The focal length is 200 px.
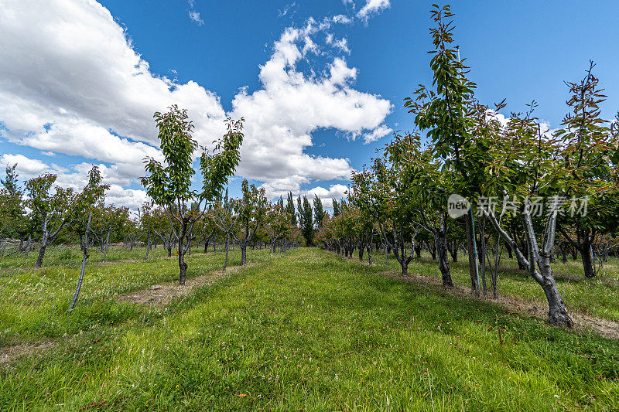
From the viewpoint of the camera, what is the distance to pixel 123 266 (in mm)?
17047

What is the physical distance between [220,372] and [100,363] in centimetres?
252

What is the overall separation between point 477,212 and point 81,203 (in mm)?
25892

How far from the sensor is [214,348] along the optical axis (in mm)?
4914

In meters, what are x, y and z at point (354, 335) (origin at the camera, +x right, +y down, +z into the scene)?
(1.29, 3.70, 5.72)

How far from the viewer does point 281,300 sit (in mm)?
8523

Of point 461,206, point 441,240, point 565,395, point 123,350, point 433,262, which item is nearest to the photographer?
point 565,395

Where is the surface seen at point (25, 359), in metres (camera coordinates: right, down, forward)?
(-5.77, 3.13, 4.08)

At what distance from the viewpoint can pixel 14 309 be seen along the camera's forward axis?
6070 millimetres

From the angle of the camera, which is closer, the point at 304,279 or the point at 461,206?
the point at 461,206

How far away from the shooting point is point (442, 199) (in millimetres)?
7547

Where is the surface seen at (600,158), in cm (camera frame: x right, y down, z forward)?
(857, -141, 593)

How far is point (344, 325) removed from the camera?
6.34 meters

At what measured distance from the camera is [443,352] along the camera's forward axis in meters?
4.48

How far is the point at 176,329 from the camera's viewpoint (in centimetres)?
586

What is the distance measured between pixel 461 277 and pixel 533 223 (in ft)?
22.5

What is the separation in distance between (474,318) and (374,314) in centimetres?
301

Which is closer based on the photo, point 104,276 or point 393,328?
point 393,328

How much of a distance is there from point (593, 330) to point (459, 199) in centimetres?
505

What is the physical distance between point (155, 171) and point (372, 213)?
14.9 meters

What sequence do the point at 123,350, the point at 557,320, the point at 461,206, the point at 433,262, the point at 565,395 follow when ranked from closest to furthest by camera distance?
1. the point at 565,395
2. the point at 123,350
3. the point at 557,320
4. the point at 461,206
5. the point at 433,262

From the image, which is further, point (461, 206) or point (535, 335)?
point (461, 206)

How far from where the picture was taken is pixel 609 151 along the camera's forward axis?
5527 millimetres
